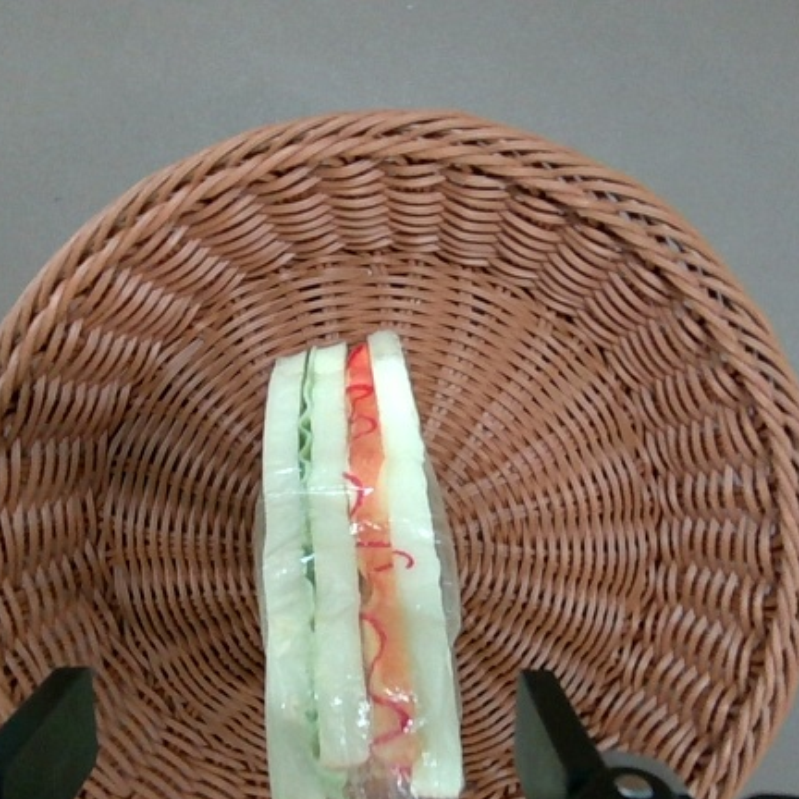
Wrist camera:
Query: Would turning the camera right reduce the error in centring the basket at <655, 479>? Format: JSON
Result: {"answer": "yes"}
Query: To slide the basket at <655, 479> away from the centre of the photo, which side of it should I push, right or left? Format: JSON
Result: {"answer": "left"}
